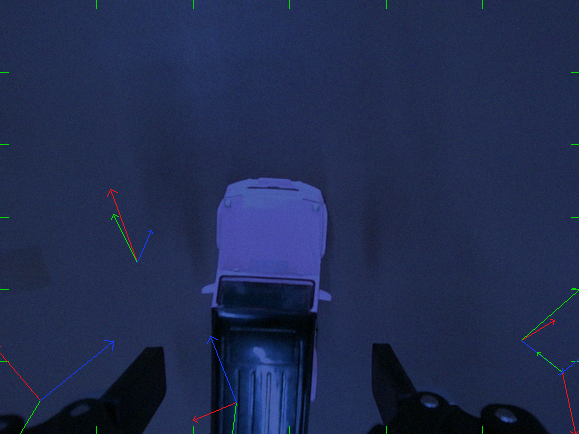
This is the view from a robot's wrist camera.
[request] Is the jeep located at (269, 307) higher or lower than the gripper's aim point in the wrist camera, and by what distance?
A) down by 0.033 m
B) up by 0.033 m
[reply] B)
